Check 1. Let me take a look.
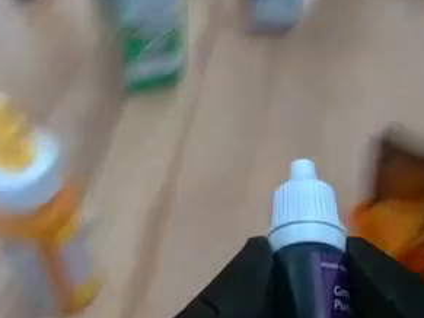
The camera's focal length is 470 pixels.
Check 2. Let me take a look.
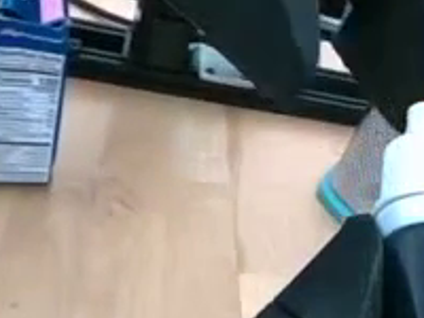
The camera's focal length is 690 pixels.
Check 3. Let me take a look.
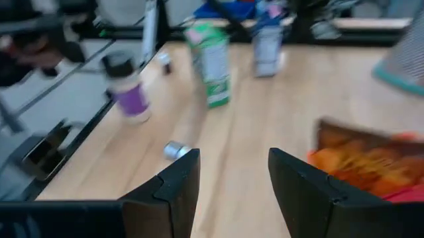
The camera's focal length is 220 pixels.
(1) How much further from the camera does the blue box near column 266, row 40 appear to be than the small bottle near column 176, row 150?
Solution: Around 90 millimeters.
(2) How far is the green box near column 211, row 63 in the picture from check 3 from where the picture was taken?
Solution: Around 318 millimeters.
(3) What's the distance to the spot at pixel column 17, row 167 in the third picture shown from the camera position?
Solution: Around 266 millimeters.
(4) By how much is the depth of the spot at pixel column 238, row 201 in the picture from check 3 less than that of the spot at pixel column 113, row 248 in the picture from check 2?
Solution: 195 millimeters.
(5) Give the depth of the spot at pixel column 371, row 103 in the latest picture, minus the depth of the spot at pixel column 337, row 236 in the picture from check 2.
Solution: 264 millimeters.
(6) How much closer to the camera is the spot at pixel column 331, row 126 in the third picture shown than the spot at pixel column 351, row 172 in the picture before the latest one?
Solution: 338 millimeters.
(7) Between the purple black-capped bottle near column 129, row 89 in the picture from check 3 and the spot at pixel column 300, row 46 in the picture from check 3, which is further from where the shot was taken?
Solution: The spot at pixel column 300, row 46 in the picture from check 3.
